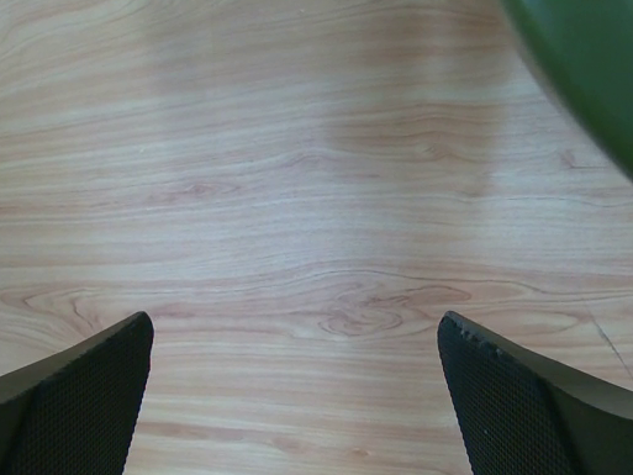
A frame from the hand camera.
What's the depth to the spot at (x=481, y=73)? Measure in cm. 20.0 centimetres
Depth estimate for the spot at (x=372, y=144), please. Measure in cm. 22.2 centimetres
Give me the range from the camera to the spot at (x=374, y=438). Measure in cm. 29.4 centimetres
